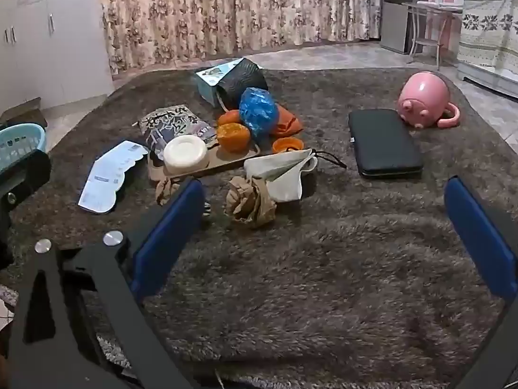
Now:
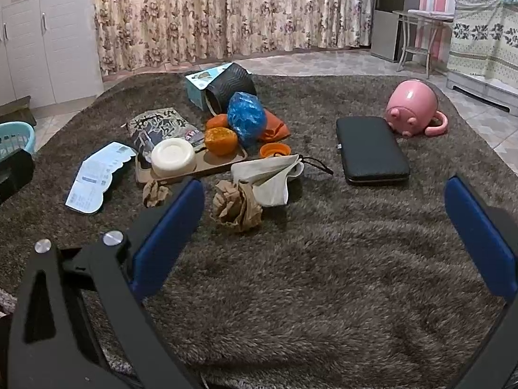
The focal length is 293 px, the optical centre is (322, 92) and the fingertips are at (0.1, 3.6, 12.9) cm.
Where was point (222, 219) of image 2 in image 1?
[236, 216]
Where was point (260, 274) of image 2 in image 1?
[275, 270]
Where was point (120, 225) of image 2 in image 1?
[130, 224]
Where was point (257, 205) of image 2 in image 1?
[271, 200]
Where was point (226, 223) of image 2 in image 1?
[240, 219]
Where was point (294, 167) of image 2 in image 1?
[307, 162]
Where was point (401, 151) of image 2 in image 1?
[413, 143]
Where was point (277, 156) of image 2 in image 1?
[290, 151]
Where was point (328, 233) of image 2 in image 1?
[343, 227]
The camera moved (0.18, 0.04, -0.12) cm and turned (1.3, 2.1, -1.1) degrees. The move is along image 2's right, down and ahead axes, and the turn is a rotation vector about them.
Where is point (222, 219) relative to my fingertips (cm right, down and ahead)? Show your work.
In image 1: (236, 216)
Lens distortion: too large to triangulate
Depth ≈ 23.5 cm
Right of the camera ≈ -9.1 cm
Down from the camera ≈ 11.5 cm
From the fingertips = (right, down, depth) - fingertips = (-9.1, 11.5, 23.5) - (0.1, 3.6, 12.9) = (-9.2, 7.9, 10.6) cm
If I closed now, would that point be between the fingertips? no
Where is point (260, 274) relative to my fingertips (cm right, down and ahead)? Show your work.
In image 1: (275, 270)
Lens distortion: too large to triangulate
Depth ≈ 20.3 cm
Right of the camera ≈ -5.1 cm
Down from the camera ≈ 15.0 cm
From the fingertips = (right, down, depth) - fingertips = (-5.1, 15.0, 20.3) - (0.1, 3.6, 12.9) = (-5.2, 11.4, 7.4) cm
If I closed now, would that point be between the fingertips? no
